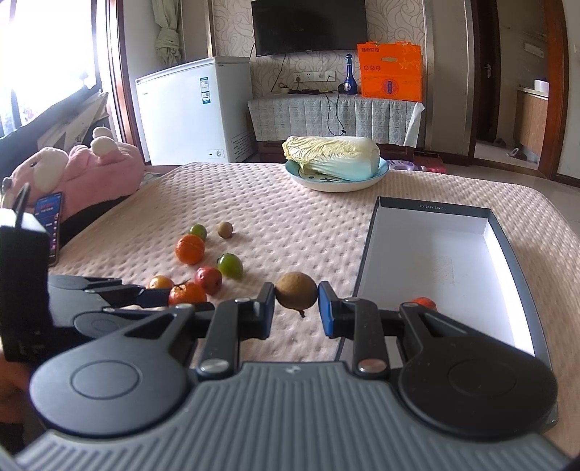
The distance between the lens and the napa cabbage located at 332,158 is 47.9 cm.
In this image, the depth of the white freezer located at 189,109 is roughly 173.9 cm.
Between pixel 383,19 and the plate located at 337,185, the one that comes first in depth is the plate located at 337,185.
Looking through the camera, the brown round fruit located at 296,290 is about 13.1 cm away.
